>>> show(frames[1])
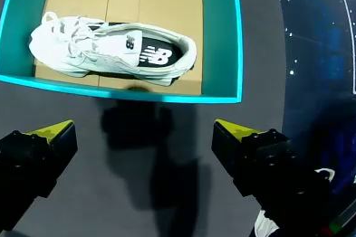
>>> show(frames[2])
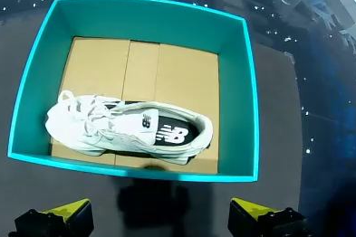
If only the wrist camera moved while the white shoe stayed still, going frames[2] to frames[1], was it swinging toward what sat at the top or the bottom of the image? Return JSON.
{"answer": "the bottom"}
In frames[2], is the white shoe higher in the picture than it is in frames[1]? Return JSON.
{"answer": "no"}
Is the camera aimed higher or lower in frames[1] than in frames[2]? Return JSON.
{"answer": "lower"}
